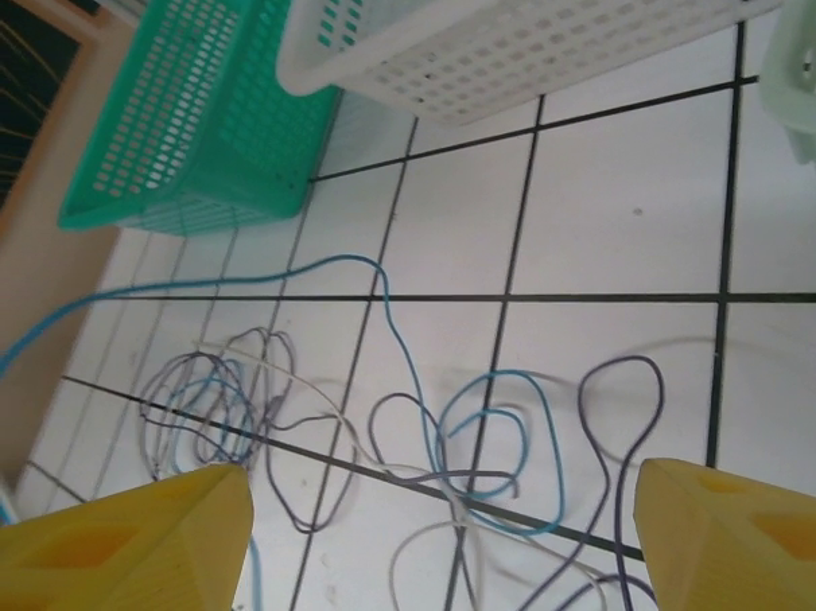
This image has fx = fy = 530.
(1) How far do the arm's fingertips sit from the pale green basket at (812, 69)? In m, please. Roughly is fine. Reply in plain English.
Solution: From the end effector fingertips to the pale green basket at (812, 69) it is 0.16 m.
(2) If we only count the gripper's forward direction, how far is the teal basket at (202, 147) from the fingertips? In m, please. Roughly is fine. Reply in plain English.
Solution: The approach-axis offset between the TCP and the teal basket at (202, 147) is 0.26 m.
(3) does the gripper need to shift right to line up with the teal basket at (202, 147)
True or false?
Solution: False.
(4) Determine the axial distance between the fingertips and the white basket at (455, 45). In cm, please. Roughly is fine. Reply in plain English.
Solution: Looking down the gripper's axis, the fingertips are behind the white basket at (455, 45) by 20 cm.
